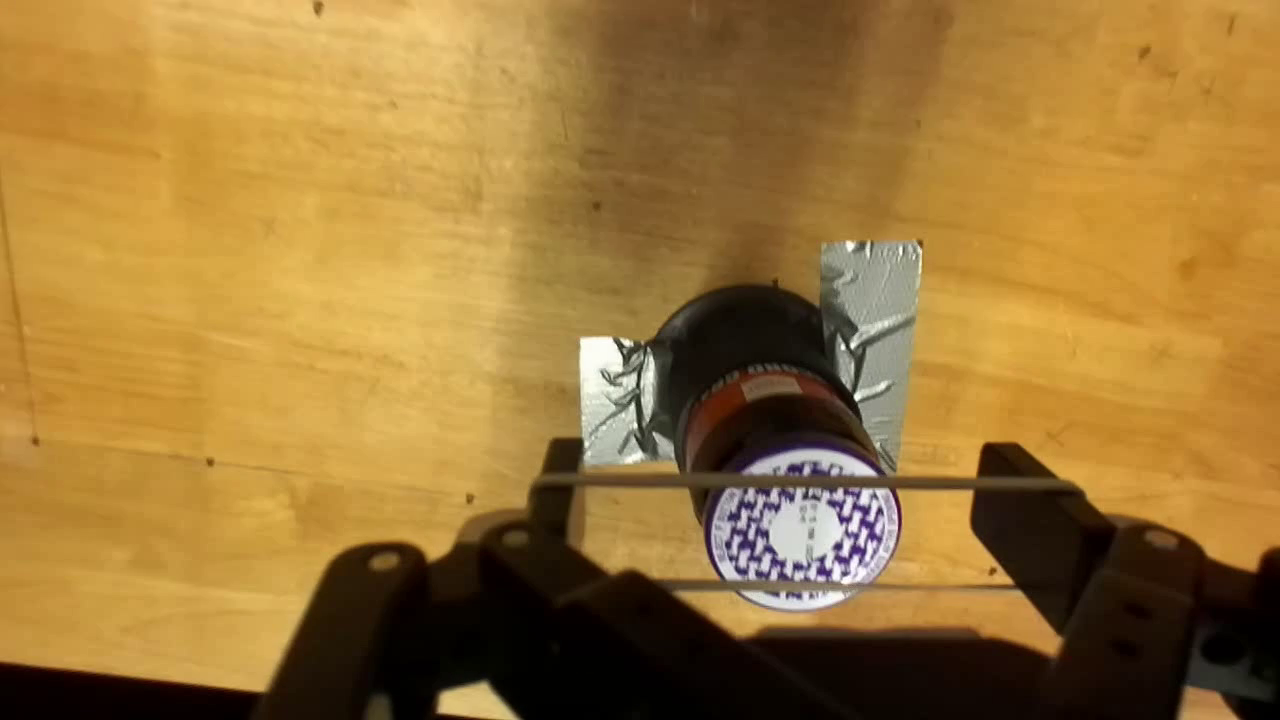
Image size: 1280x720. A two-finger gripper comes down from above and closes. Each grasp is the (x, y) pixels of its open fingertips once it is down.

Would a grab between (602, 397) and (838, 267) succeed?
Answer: No

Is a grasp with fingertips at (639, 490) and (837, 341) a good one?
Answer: No

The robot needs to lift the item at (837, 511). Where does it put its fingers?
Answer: [[671, 530], [903, 432]]

